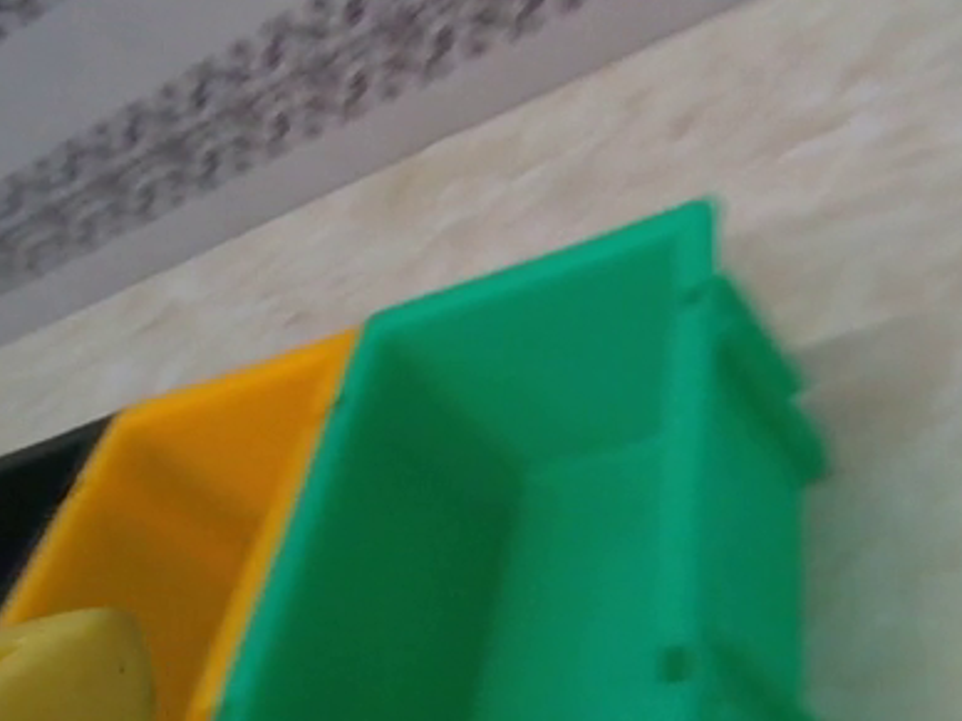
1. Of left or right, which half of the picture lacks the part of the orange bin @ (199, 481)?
Right
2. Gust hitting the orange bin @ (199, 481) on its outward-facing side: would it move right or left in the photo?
Right
